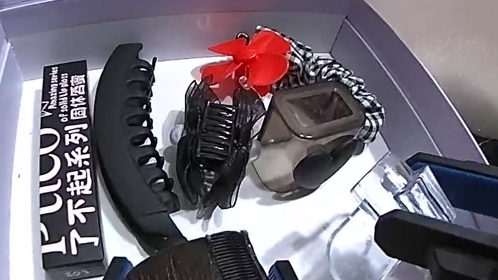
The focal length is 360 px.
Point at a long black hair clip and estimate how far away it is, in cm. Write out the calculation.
Pixel: (128, 141)
Edges: (96, 156), (156, 146)
Span in pixels = √((156 - 96)² + (156 - 146)²) = 61 px
Real span ≈ 2.8 cm
Depth = focal length × real span / span in pixels = 360 × 2.8 / 61 = 16.5 cm
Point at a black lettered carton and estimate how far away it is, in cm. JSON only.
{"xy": [70, 176], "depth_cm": 14.7}
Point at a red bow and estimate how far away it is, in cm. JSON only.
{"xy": [246, 65], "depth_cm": 18.2}
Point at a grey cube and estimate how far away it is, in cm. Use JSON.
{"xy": [304, 136], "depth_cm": 14.0}
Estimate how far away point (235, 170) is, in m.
0.153
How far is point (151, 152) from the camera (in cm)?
16.1
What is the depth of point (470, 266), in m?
0.078
